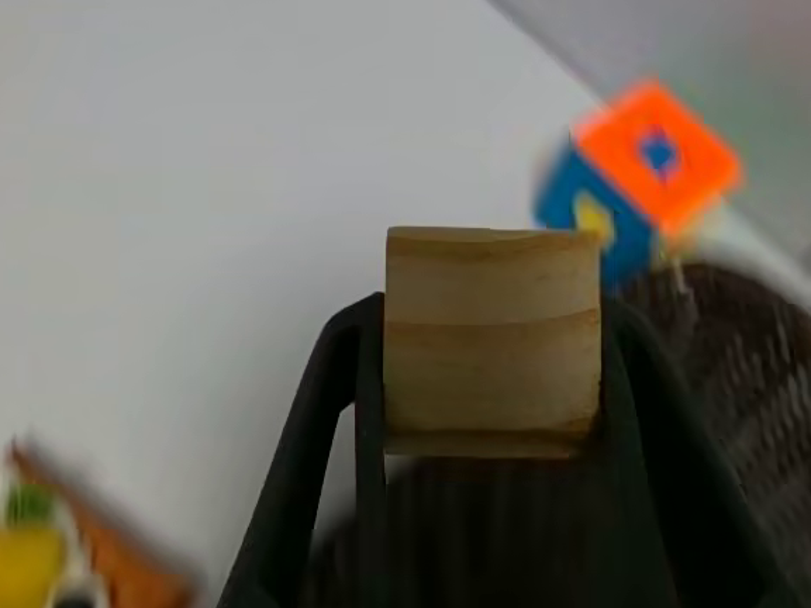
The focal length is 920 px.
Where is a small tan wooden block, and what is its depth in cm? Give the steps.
Pixel: (492, 292)
Opposite edges: (489, 456), (495, 231)
Size in the image = √((495 − 489)² + (456 − 231)²) = 225 px
Physical size ≈ 2.9 cm
Depth = focal length × physical size ÷ size in the image = 920 × 2.9 ÷ 225 = 11.9 cm
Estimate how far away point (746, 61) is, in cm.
40.7
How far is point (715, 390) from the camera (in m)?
0.342
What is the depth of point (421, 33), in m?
0.482
